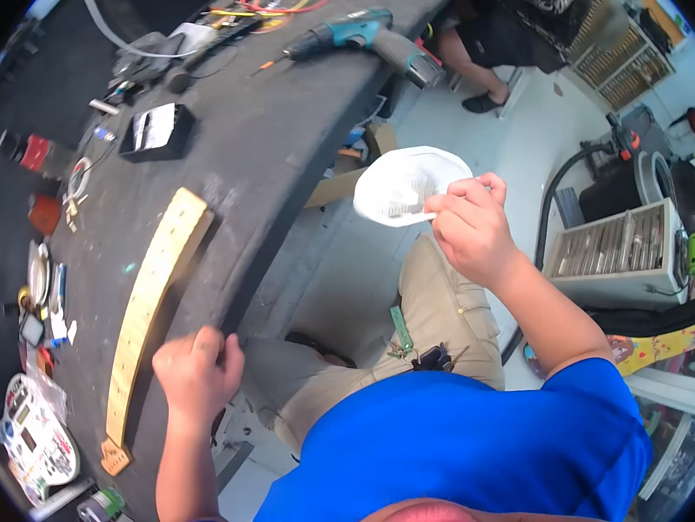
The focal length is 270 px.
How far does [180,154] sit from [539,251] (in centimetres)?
133.8

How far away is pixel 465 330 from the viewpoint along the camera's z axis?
17.72 inches

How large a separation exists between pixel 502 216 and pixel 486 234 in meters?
0.043

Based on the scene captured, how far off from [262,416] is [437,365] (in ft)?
1.244

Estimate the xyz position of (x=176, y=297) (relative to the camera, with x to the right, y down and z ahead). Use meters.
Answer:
(-0.218, 0.046, 0.289)

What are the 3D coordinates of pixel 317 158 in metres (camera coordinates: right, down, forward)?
(-0.039, -0.129, 0.320)

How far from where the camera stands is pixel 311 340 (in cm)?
95.9

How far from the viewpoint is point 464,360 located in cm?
44.3

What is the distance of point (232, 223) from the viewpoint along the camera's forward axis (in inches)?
11.83

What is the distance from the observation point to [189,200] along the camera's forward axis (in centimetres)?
27.3

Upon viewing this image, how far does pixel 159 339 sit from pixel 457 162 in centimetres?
44.5

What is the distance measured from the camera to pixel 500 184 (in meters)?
0.264

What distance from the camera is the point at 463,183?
0.272 meters

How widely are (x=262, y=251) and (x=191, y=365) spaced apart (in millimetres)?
161

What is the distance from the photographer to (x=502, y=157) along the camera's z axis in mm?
1125

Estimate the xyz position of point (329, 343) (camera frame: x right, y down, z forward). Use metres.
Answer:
(-0.070, 0.322, 1.016)

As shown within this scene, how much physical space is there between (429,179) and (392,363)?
1.105 feet

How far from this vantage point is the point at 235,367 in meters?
0.279
